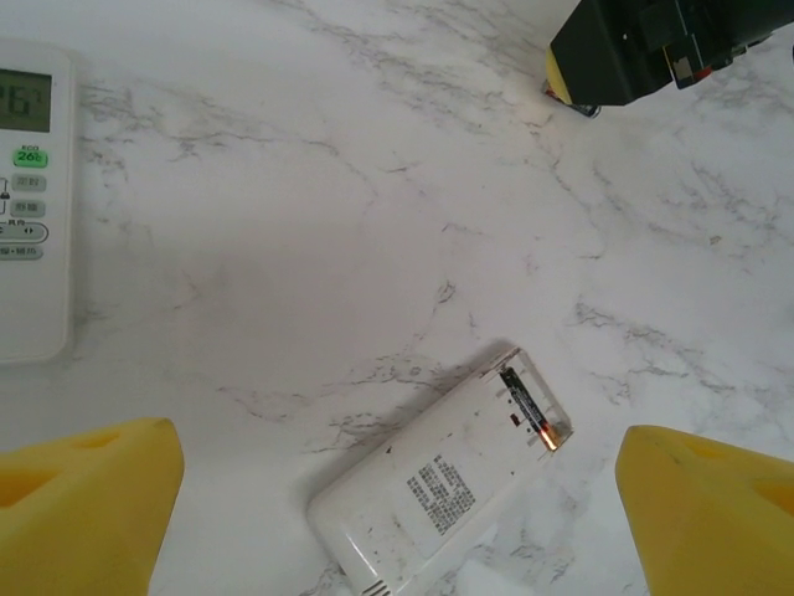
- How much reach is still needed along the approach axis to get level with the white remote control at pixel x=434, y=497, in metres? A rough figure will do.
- Roughly 0.06 m.
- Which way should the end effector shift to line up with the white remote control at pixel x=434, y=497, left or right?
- From what I can see, right.
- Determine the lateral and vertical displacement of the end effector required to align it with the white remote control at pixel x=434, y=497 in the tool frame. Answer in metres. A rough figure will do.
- Shift 0.01 m right and 0.09 m down.
